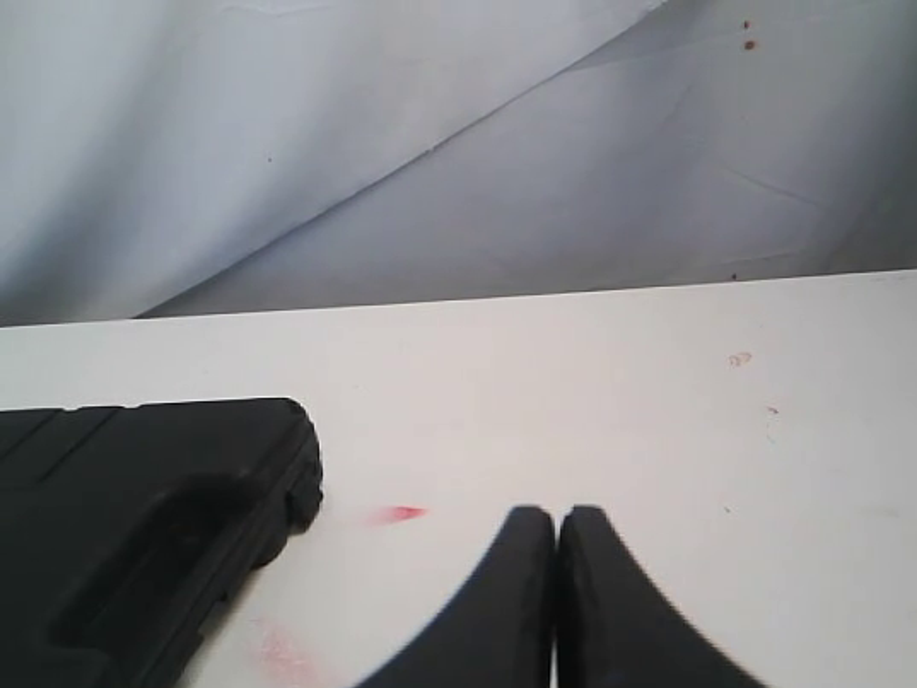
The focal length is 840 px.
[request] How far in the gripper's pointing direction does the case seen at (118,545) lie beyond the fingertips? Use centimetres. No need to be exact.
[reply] 23
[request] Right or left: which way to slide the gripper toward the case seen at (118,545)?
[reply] left
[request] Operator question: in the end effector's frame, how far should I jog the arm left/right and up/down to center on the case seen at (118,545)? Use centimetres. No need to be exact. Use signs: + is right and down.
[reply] -19, 13
